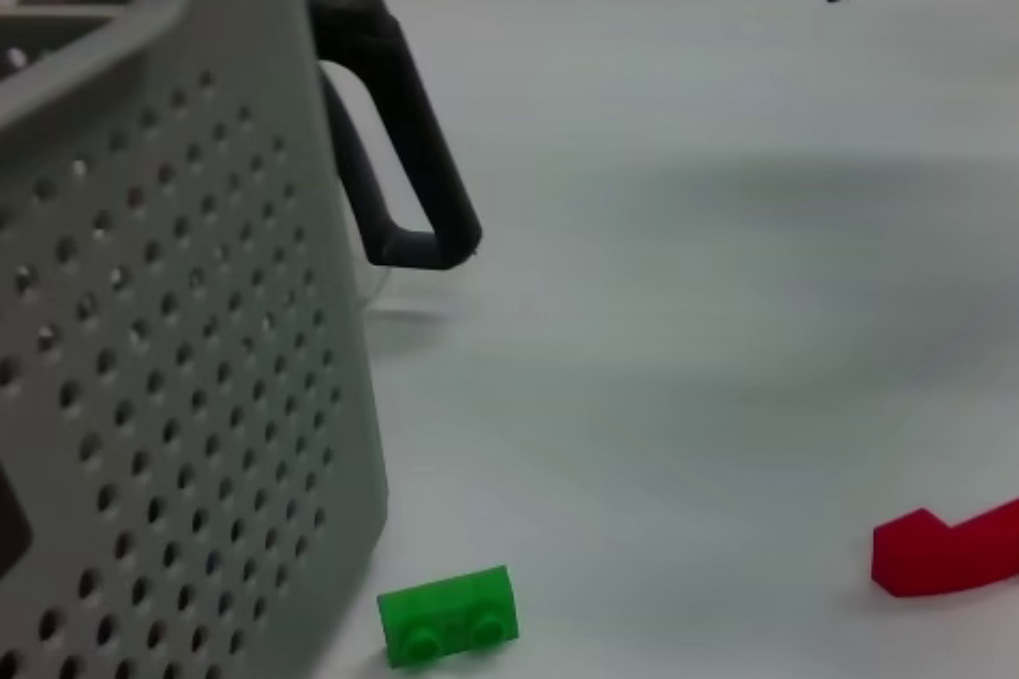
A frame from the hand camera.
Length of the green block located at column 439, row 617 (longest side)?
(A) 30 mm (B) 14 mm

(A)

